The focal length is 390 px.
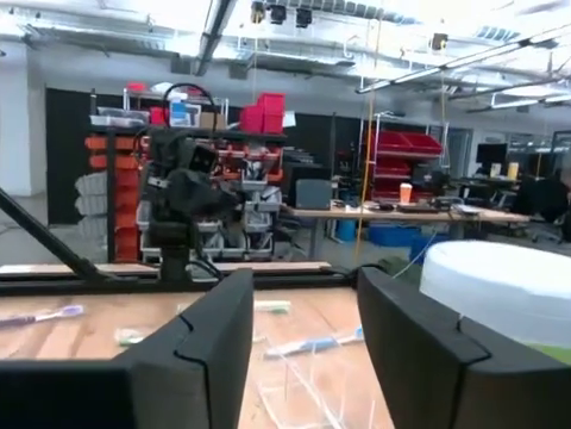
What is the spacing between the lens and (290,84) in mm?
5235

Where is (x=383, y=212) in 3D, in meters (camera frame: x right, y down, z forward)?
(0.650, -0.012, 2.592)

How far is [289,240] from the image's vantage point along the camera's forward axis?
142.83 inches

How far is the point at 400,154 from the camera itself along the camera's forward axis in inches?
184.02

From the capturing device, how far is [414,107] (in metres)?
5.342

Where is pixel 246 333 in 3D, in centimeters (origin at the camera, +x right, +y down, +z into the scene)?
(-0.9, 2.8, 9.0)

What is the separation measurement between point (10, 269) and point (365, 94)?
5222 millimetres

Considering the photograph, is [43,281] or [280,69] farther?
[280,69]

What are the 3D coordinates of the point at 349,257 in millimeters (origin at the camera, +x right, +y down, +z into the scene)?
(598, 411, 3674)

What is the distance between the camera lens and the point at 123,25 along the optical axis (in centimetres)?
451.3

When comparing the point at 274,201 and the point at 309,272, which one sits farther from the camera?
the point at 274,201

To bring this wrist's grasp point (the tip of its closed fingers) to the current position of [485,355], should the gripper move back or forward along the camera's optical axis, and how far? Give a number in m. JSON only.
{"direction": "back", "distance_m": 0.049}

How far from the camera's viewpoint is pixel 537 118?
5226mm

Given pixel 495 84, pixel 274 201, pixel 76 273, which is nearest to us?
pixel 76 273

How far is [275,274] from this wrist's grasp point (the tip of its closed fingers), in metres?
0.729

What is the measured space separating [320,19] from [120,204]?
3.254 m

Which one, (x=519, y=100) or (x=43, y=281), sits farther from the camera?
(x=519, y=100)

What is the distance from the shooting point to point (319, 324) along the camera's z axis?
0.638 meters

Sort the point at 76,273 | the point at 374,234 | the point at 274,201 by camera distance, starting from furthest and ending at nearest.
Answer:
the point at 374,234 > the point at 274,201 > the point at 76,273

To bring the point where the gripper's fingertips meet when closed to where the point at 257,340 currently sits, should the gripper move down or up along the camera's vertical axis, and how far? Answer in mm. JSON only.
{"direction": "down", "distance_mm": 168}

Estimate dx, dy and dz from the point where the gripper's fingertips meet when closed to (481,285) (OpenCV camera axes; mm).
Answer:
(105, 21, 112)

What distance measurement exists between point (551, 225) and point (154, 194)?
229.65 inches

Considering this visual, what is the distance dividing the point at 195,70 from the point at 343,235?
9.687ft

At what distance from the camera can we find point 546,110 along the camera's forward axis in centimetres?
520.1

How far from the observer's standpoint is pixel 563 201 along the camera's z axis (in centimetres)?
501.3

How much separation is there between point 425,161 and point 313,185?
2.909 metres
